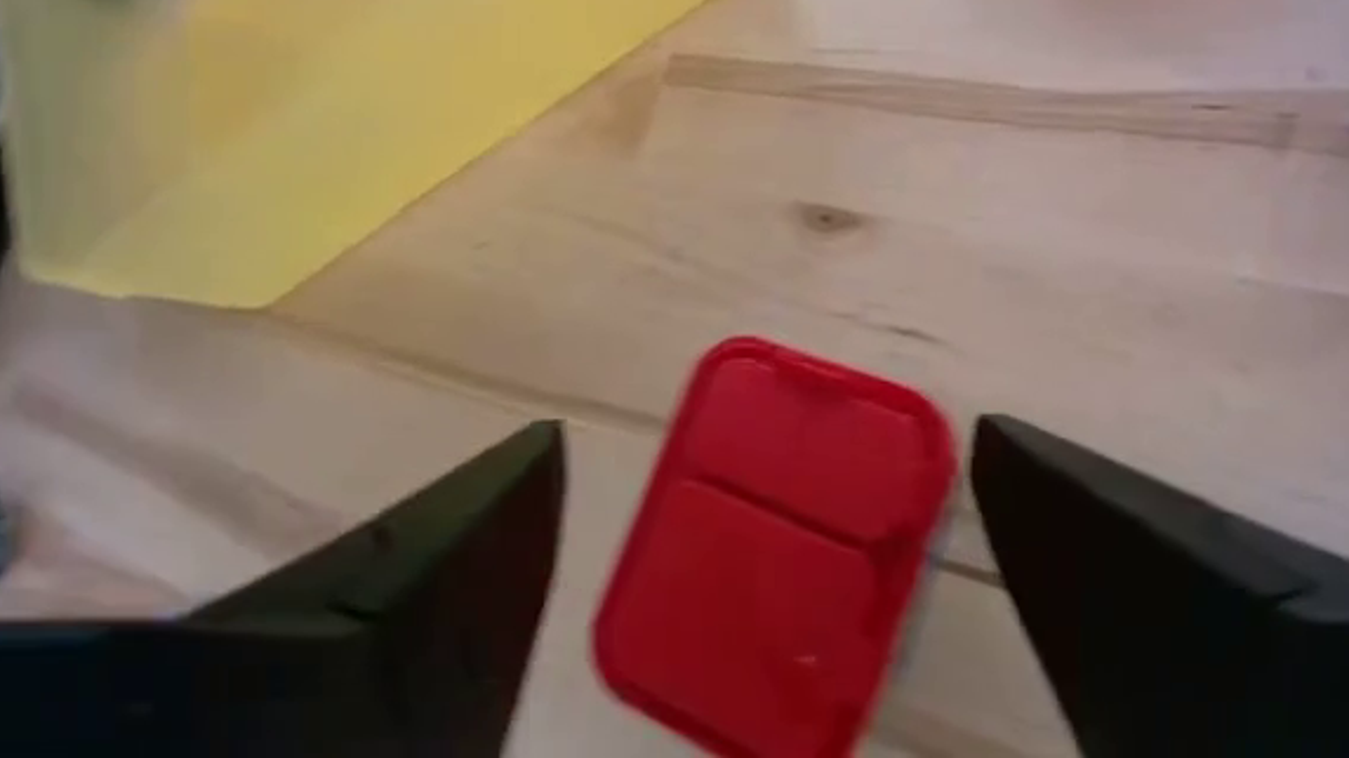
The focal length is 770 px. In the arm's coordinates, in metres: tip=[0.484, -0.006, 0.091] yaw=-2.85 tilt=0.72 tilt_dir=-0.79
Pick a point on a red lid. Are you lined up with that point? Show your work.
Red lid: at (756, 596)
Spot straight below the gripper: (818, 468)
Error right in the picture ≈ -0.010 m
Error up in the picture ≈ -0.020 m
Picture right, in the arm's axes = (cos(yaw), sin(yaw)) = (cos(-2.85), sin(-2.85)) = (-0.958, -0.287)
Picture up, in the arm's axes = (-sin(yaw), cos(yaw)) = (0.287, -0.958)
Move = error right · picture right + error up · picture up = -0.010 · (-0.958, -0.287) + (-0.020) · (0.287, -0.958) = (0.004, 0.022) m
Target = tip + move = (0.484, -0.006) + (0.004, 0.022) = (0.488, 0.016) m
Length of the move = √(0.004² + 0.022²) = 0.022 m
Lined up (within 0.02 m)? 0.022 ≥ 0.02, so no
